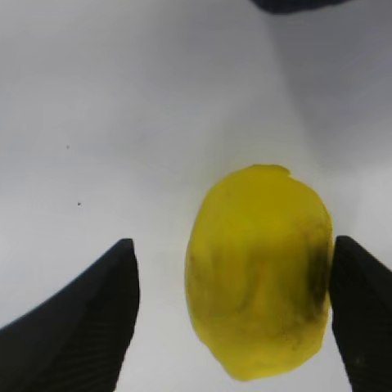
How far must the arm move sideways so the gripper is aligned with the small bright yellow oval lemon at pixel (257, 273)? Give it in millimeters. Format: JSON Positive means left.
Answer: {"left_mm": -7}
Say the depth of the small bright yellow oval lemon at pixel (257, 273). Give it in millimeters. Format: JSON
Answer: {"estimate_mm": 113}
